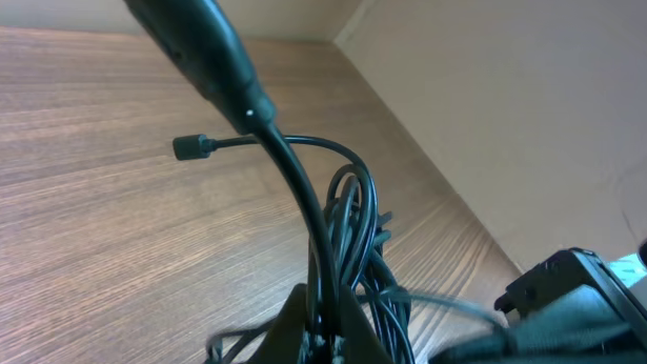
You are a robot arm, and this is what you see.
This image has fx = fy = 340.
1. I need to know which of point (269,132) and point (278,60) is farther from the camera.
Point (278,60)
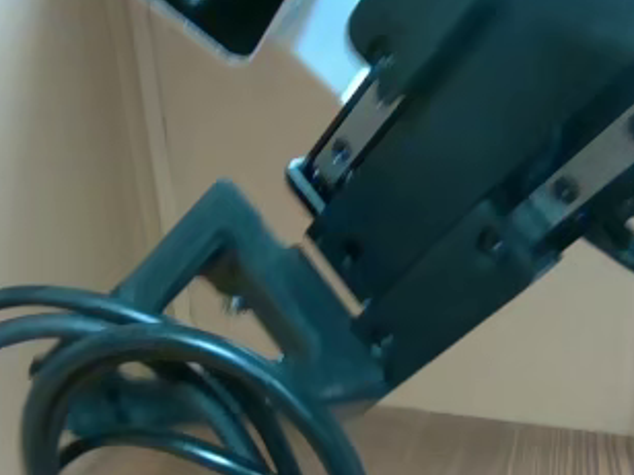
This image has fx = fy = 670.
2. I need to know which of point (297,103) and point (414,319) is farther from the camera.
Point (297,103)
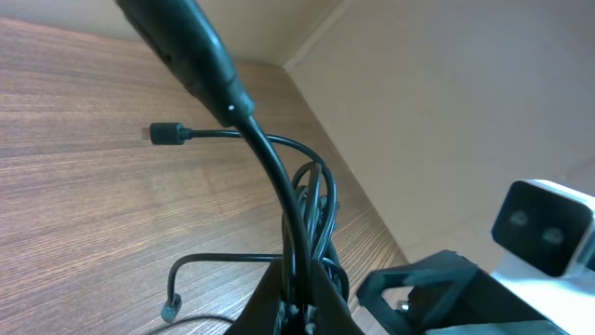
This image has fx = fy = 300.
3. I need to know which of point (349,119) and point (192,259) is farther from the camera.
Point (349,119)
